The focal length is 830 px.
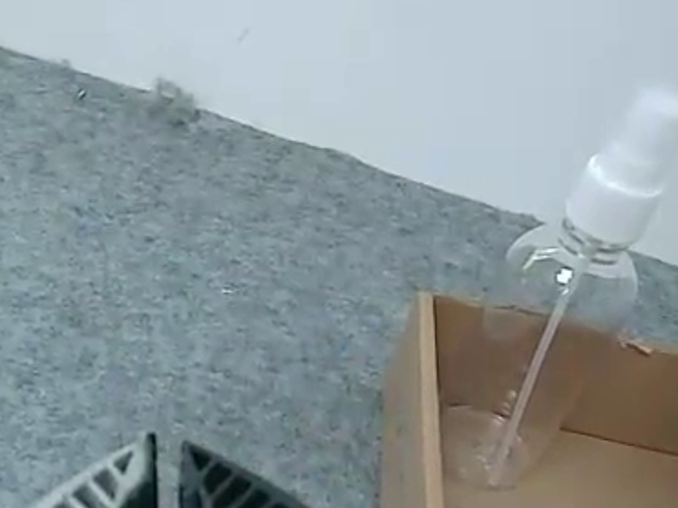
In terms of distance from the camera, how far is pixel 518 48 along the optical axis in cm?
50.2

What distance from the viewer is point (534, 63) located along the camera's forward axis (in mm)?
506

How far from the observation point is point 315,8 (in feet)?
1.67

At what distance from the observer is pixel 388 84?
528 millimetres

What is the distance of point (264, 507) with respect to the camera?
4.41 inches
